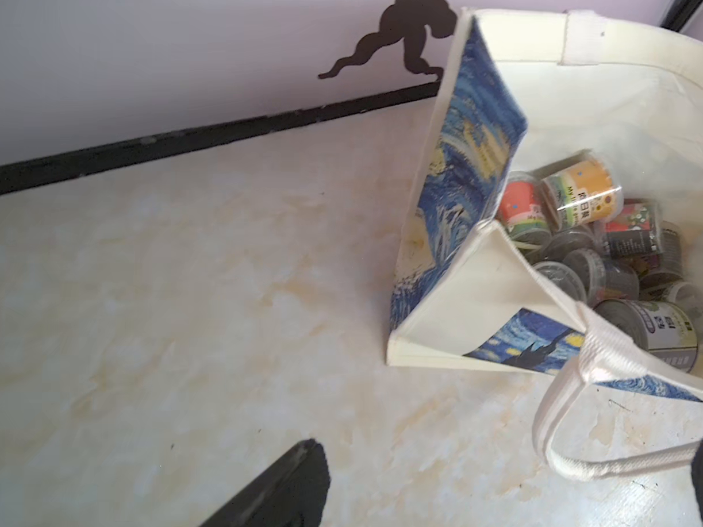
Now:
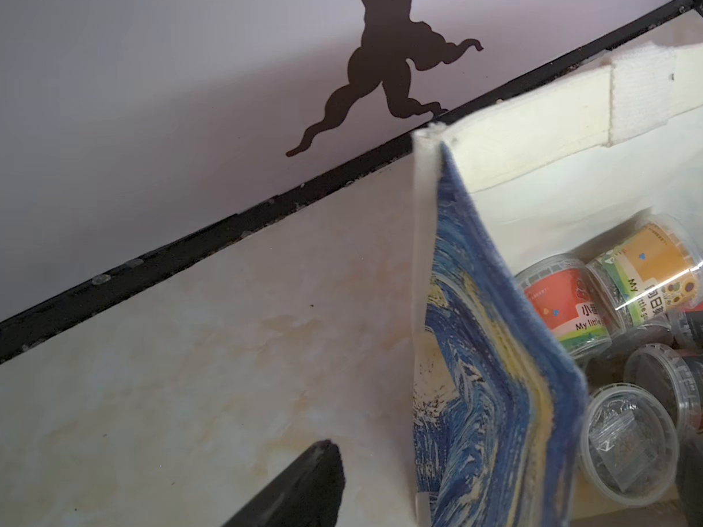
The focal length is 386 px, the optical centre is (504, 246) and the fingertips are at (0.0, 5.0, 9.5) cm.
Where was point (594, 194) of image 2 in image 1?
[551, 106]
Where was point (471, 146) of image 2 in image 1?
[486, 26]
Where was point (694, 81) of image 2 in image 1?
[617, 43]
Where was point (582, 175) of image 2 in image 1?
[544, 80]
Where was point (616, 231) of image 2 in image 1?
[565, 161]
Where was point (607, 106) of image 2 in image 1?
[562, 37]
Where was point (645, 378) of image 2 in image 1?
[571, 265]
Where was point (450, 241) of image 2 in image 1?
[462, 96]
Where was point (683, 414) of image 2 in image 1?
[593, 289]
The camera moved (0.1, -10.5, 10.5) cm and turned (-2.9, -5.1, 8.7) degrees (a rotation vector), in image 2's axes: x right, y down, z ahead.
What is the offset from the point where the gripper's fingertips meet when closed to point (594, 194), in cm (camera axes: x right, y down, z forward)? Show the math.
Match in image 1: (551, 106)
Lens distortion: small, but non-square pixels can throw off triangulation
Estimated depth ~ 21.7 cm
Right of the camera ~ 5.1 cm
Down from the camera ~ -2.7 cm
From the fingertips = (right, down, depth) - fingertips = (5.1, -2.7, 21.7) - (0.0, 5.0, 9.5) = (5.1, -7.7, 12.2) cm
Between the fingers? no
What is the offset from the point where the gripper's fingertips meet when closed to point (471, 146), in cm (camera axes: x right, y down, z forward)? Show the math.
Match in image 1: (486, 26)
Lens distortion: small, but non-square pixels can throw off triangulation
Estimated depth ~ 13.8 cm
Right of the camera ~ -1.2 cm
Down from the camera ~ -3.3 cm
From the fingertips = (right, down, depth) - fingertips = (-1.2, -3.3, 13.8) - (0.0, 5.0, 9.5) = (-1.2, -8.3, 4.3) cm
Between the fingers? no
